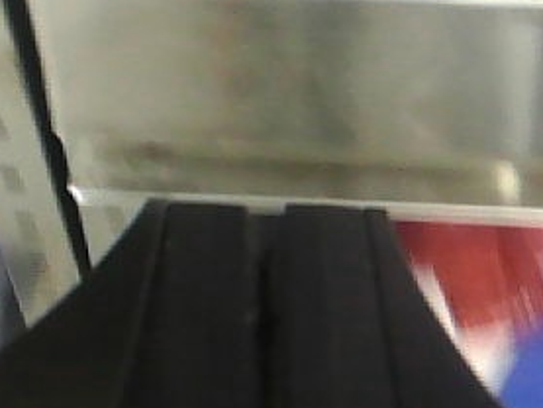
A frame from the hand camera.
Straight-line distance, the rail near 459,97 to pixel 371,330? Reply in plain English. In the real scene, the rail near 459,97 and pixel 371,330 are separated by 24 centimeters, point to point.
Let me know the depth of pixel 122,257. Reply in plain English. Pixel 122,257 has a depth from the camera of 10 centimeters.
What's the distance to the rail near 459,97 from the camera position? Reply in plain English. Seen from the camera, the rail near 459,97 lies at a depth of 32 centimeters.
In terms of distance to the camera, which is greater: pixel 110,195 or pixel 459,393? Reply in plain English. Comparing how far pixel 110,195 and pixel 459,393 are from the camera, the farther is pixel 110,195.
distance camera pixel 538,89
Reply in plain English. The camera is separated from pixel 538,89 by 32 centimeters.
